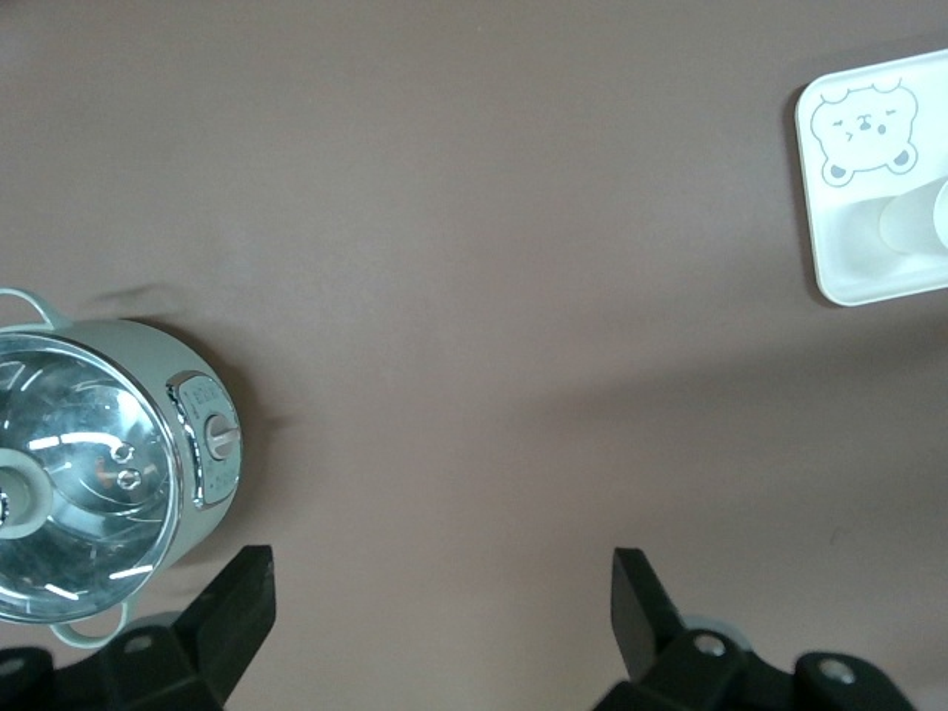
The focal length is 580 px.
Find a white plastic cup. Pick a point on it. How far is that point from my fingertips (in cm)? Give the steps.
Where the fingertips would meet: pixel (442, 579), depth ≈ 16.4 cm
White plastic cup: pixel (913, 221), depth ≈ 52.2 cm
Ahead = object depth - fingertip depth = 52.2 - 16.4 = 35.8 cm
Right of the fingertips ≈ 40.9 cm
Down from the fingertips ≈ -19.1 cm
Distance = √(ahead² + right² + down²) = √(35.8² + 40.9² + (-19.1)²) = 57.6 cm
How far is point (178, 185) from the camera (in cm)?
56.1
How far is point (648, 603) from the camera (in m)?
0.120
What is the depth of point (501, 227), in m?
0.566
